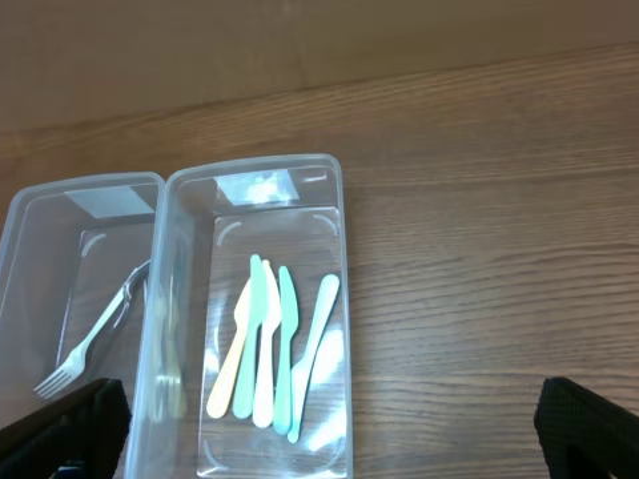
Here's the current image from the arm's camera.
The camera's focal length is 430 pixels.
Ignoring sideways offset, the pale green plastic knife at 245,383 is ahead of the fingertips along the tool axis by 276 mm.
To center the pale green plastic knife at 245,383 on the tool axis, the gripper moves 87 mm to the left and 256 mm down.
